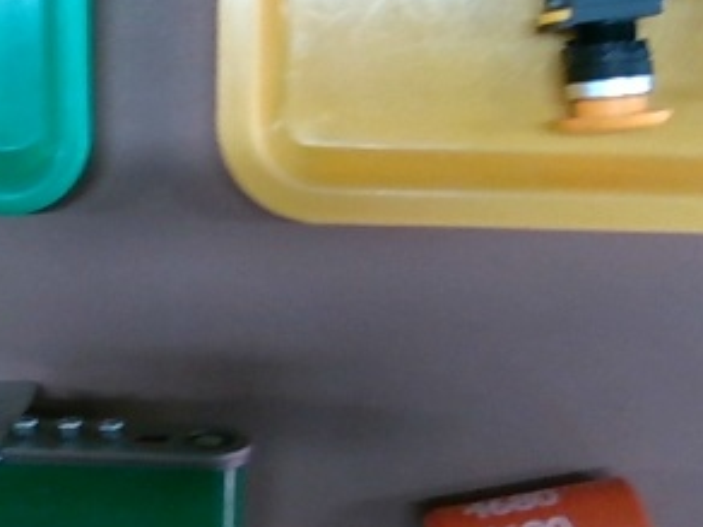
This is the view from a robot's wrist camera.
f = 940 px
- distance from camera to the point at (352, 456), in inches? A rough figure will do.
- The depth is 15 in.
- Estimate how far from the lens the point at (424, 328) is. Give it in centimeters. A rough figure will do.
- Somewhere near 37 cm.
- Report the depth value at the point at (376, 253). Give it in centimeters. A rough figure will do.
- 37 cm, roughly.
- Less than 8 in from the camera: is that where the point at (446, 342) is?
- Nope.
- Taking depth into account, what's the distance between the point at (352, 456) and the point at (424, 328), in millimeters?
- 60 mm or so.
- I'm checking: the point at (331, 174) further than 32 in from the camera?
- Nope.
